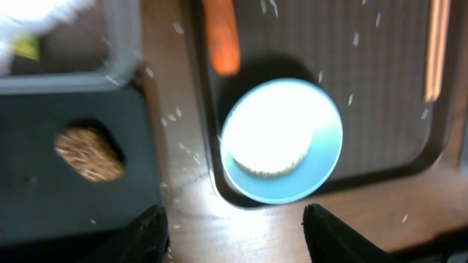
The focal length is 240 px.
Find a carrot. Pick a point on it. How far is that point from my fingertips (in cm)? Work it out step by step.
Where the fingertips would meet: at (233, 215), depth ~ 9.5 cm
Carrot: at (220, 14), depth ~ 20.9 cm
Forward = object depth - fingertip depth = 20.9 - 9.5 = 11.4 cm
Right of the fingertips ~ -1.2 cm
Down from the fingertips ~ -13.7 cm
Total distance = sqrt(forward**2 + right**2 + down**2) = sqrt(11.4**2 + (-1.2)**2 + (-13.7)**2) = 17.9 cm
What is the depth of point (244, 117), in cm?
24.4
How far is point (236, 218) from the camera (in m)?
0.293
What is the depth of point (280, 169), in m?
0.276
